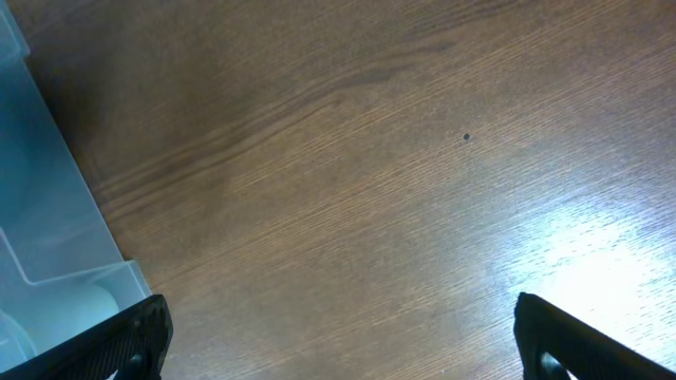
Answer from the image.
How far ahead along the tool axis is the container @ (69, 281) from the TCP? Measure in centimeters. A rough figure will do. 14 centimeters.
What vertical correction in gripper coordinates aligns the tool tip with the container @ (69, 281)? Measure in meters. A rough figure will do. It's 0.10 meters down in the gripper's frame.
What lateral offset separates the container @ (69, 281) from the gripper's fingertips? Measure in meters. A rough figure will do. Maybe 0.21 meters to the left.
